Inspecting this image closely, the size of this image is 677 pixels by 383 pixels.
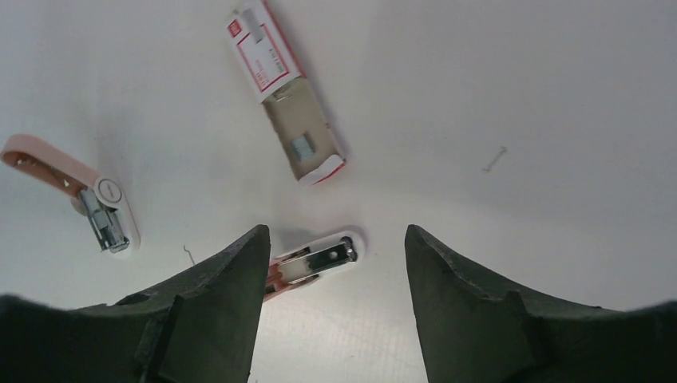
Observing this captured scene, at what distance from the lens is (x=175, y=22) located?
276 millimetres

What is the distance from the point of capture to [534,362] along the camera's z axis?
57 mm

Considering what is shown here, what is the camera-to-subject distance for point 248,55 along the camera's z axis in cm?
24.9

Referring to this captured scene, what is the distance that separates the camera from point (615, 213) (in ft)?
0.715

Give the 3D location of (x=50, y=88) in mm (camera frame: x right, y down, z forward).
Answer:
(-255, -91, 298)

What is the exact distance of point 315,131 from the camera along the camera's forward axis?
25.1 cm

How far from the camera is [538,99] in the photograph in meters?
0.226

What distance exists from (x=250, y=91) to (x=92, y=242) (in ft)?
0.616

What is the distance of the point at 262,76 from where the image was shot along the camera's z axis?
0.807 ft

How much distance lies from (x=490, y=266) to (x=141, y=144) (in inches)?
11.20

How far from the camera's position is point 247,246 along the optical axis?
112 millimetres

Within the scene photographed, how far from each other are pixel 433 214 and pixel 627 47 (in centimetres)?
16.1

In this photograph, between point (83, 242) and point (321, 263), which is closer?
point (321, 263)

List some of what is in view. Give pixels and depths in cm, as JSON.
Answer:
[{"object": "loose bent staple", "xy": [494, 159], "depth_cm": 23.1}, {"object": "flat box", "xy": [283, 96], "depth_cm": 25.3}]

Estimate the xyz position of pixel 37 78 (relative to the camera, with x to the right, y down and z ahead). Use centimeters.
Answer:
(-26.9, -10.0, 30.0)

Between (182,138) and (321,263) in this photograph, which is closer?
(321,263)

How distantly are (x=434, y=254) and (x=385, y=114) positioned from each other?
0.158 metres
